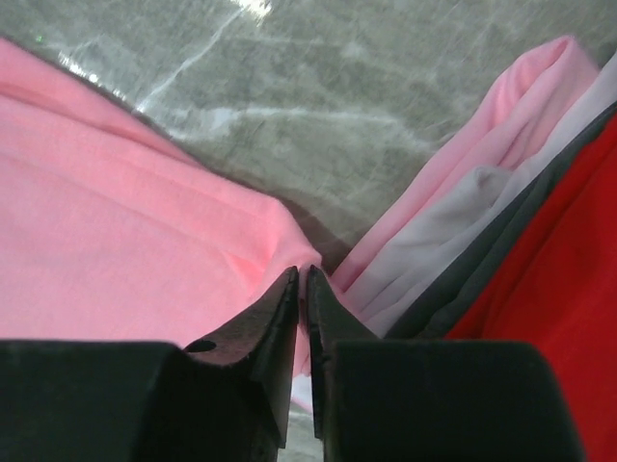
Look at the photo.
what is distance of the surface at (520, 269) to the camera
Give it in m. 0.120
For this image, determine the depth of the surface at (180, 106). Give it in m. 0.172
Is it the surface at (17, 178) or the surface at (492, 232) that's farther from the camera? surface at (17, 178)
Find the distance between the surface at (180, 106) and the surface at (492, 232). Give it in m. 0.144
Looking at this photo, would you say the surface at (480, 15) is nearer to the camera than the surface at (568, 367)? (yes/no) no
What distance is the surface at (56, 324) from the camera at (m)? 0.218
